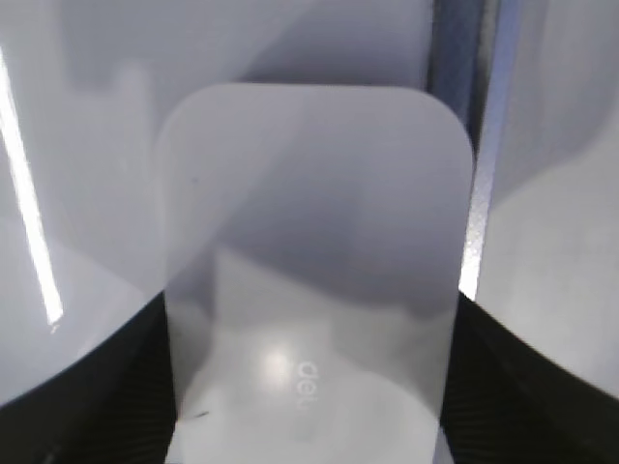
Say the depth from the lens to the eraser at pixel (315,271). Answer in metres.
approx. 0.094 m
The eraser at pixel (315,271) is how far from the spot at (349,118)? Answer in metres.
approx. 0.030 m
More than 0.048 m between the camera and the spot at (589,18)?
yes
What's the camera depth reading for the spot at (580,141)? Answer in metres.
approx. 0.123 m
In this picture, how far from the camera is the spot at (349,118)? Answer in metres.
approx. 0.088 m
